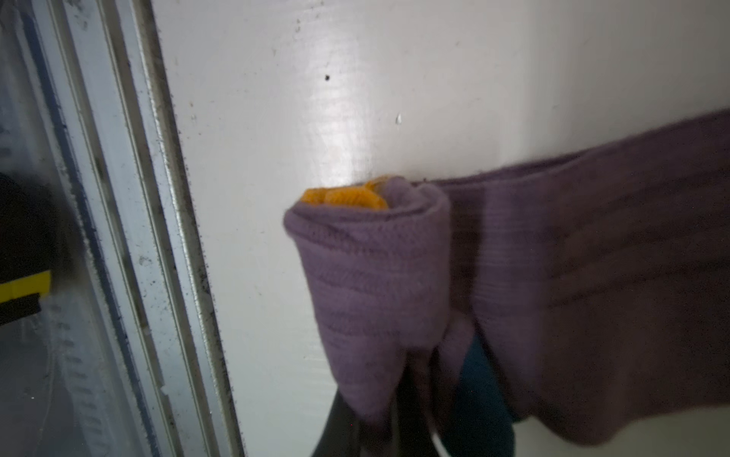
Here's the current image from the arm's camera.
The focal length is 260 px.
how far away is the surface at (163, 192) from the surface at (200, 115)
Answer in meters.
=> I get 0.040 m.
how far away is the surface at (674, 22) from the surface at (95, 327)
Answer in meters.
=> I get 0.280 m.
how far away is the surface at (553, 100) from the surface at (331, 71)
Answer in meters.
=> I get 0.073 m.
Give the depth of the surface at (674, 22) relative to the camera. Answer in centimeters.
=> The surface at (674, 22) sits about 6.9 cm away.
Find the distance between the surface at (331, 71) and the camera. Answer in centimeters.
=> I'd say 9.2 cm.
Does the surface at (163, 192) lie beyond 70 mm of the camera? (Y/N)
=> Y
